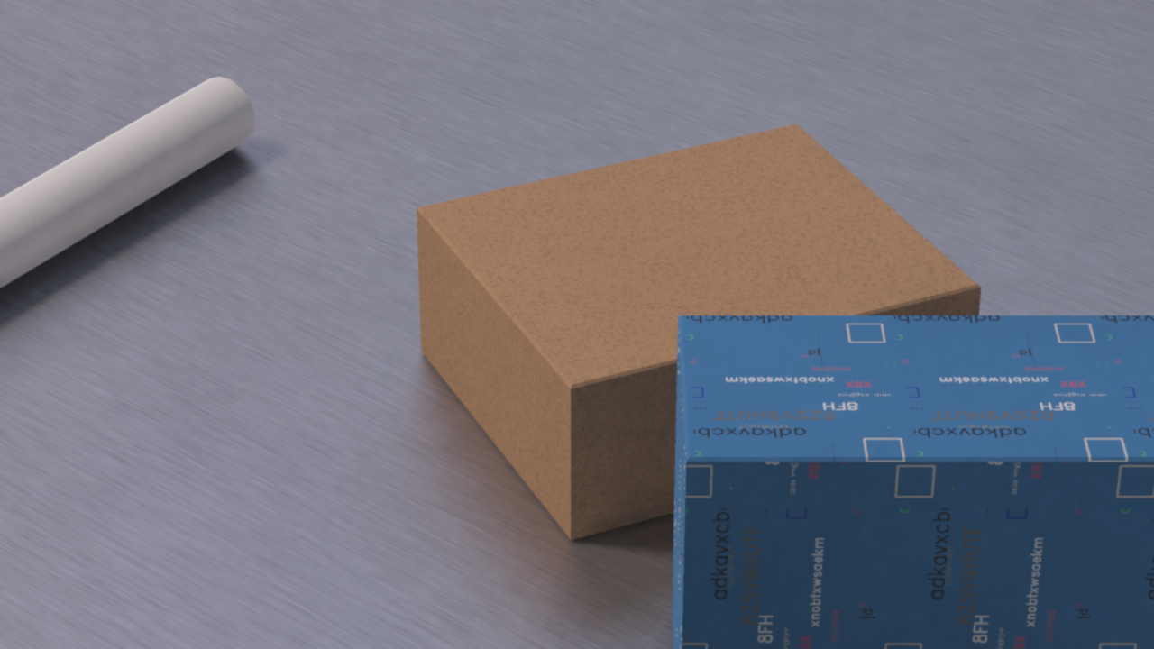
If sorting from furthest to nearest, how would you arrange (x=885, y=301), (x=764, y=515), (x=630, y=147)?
(x=630, y=147), (x=885, y=301), (x=764, y=515)

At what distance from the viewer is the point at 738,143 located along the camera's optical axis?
0.952m

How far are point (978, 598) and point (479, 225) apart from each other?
0.230 metres

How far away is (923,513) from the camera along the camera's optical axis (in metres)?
0.729

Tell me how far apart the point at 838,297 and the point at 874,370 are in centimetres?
11.8

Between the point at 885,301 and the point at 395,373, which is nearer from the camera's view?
the point at 885,301

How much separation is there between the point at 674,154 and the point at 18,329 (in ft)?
0.706

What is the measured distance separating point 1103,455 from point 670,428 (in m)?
0.165

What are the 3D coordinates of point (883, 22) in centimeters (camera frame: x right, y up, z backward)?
(11.7, 11.5, -114.8)

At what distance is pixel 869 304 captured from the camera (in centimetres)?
86.8

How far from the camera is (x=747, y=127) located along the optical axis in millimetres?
1074

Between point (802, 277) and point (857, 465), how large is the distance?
0.546 ft

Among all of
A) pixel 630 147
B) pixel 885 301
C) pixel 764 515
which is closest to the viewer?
pixel 764 515

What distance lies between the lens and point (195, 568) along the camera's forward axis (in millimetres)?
846

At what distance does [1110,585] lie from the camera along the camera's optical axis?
0.740m

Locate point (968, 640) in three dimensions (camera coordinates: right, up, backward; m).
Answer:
(0.097, -0.079, -0.749)

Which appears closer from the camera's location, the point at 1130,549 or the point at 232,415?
the point at 1130,549

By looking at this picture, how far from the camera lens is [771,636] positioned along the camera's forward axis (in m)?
0.748

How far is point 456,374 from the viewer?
91.7cm

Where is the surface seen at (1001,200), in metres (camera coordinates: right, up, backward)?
(0.145, 0.042, -1.029)

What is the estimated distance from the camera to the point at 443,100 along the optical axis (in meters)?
1.092

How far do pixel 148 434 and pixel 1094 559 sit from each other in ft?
1.007
